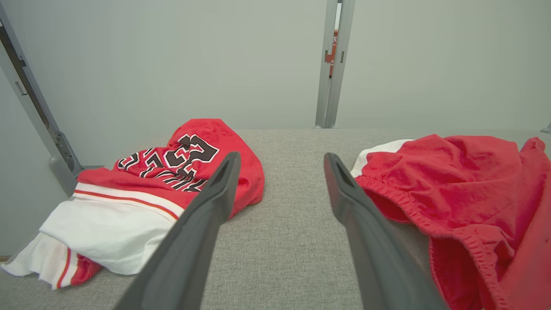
How do the jersey seen at <172, 172> and the shorts seen at <452, 184> compare, which is closer to the camera?
the shorts
Estimate the distance from the camera to pixel <466, 251>. A rough figure will do.
18 cm
Camera-to-pixel <305, 208> range? A rough figure will do.
26 cm
Pixel <366, 92>: more than 30 cm from the lens or not? True or false?
true
For pixel <495, 244> and pixel <482, 215>, whose distance to the camera is larger?
pixel <482, 215>
What's the depth of pixel <467, 295> in this frame? A rough figure will do.
17 cm
